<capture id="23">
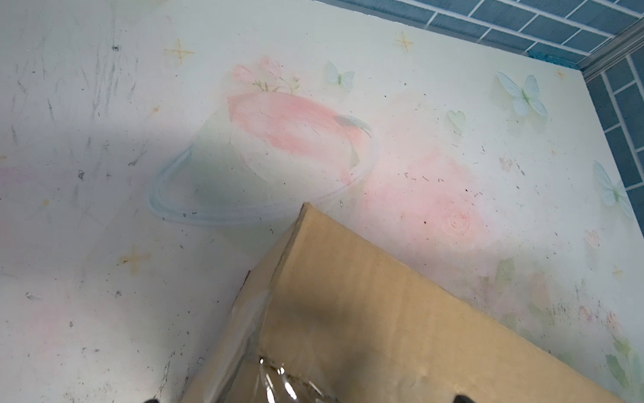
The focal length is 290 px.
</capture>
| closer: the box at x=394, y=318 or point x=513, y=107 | box at x=394, y=318 |
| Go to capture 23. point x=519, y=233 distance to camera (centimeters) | 44.7 |
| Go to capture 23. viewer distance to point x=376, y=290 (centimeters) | 12.7 |
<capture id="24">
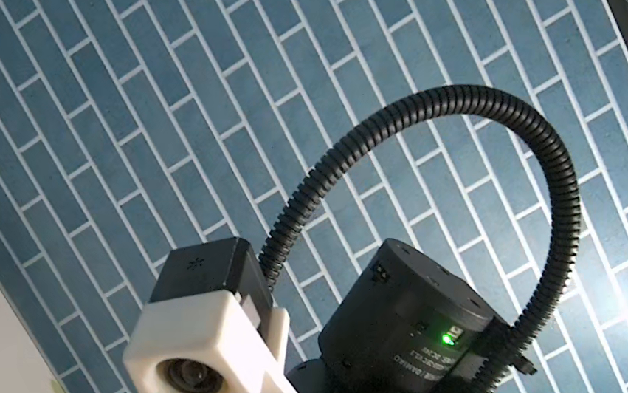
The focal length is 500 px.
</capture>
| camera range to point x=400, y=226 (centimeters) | 69.6 |
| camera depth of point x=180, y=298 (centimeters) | 12.8 |
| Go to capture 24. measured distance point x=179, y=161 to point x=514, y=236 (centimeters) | 46.0 |
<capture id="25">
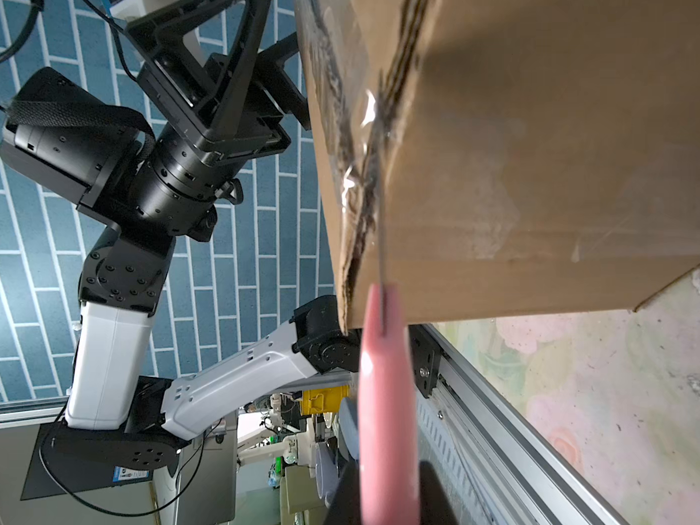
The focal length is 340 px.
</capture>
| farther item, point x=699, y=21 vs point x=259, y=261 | point x=259, y=261 |
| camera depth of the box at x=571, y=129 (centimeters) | 7.5 |
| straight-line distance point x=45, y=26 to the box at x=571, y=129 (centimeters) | 75.3 |
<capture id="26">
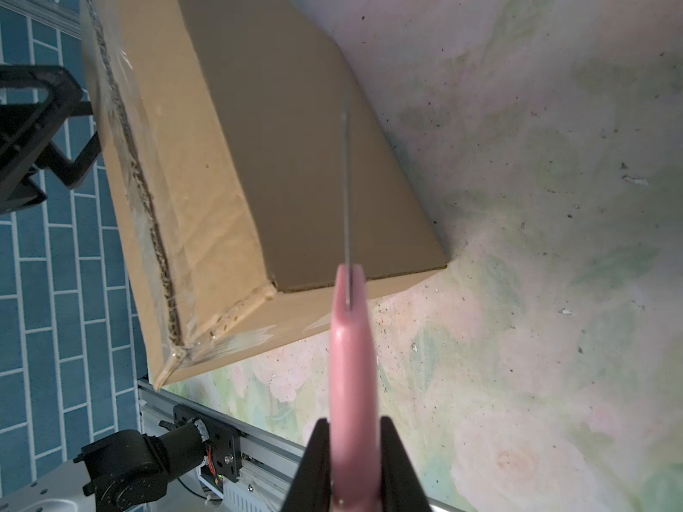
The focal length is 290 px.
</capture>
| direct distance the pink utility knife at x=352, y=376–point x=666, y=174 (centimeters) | 20.5 |
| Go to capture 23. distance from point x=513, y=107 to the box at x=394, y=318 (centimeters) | 55.4 |
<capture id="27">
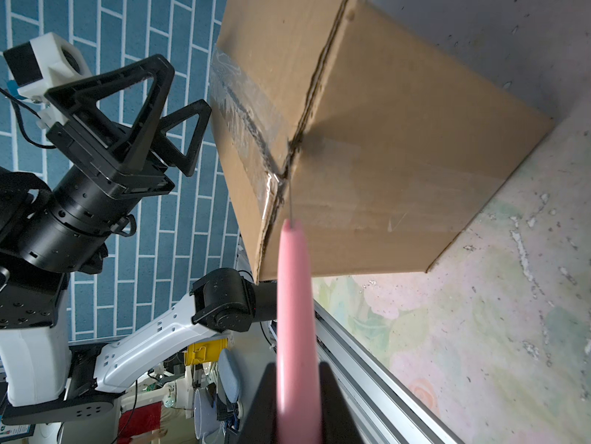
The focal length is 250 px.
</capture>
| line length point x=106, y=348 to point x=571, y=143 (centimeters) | 55.5 |
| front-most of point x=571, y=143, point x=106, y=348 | point x=571, y=143 |
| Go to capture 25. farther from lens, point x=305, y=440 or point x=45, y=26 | point x=305, y=440 |
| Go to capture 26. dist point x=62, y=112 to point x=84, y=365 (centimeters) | 64.5 |
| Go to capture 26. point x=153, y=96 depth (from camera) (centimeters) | 15.0 |
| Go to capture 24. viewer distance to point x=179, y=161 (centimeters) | 66.0 |
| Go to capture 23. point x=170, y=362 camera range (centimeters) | 22.5 |
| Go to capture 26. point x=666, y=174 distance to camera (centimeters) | 15.3 |
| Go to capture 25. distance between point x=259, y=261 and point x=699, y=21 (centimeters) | 71.1 |
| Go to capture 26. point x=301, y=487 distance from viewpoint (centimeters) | 5.9 |
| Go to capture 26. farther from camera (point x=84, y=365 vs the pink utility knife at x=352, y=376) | point x=84, y=365 |
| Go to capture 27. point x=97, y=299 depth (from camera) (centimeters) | 58.9 |
